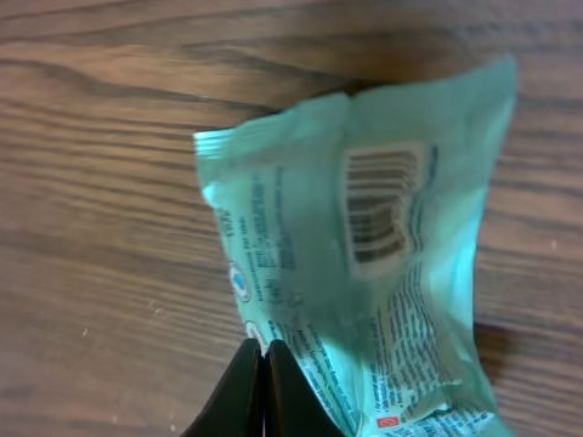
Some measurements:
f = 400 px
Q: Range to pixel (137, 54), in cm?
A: 11.9 cm.
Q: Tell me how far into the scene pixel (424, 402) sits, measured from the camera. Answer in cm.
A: Maybe 10.8 cm.
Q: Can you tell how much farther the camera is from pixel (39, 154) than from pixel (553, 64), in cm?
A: The gap is 4.2 cm.
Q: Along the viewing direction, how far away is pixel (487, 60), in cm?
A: Roughly 10.1 cm.
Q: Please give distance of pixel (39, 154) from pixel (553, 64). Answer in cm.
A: ~16.4 cm
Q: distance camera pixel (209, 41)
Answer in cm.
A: Pixel (209, 41) sits about 11.4 cm away.
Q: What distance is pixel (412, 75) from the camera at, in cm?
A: 10.6 cm, roughly.
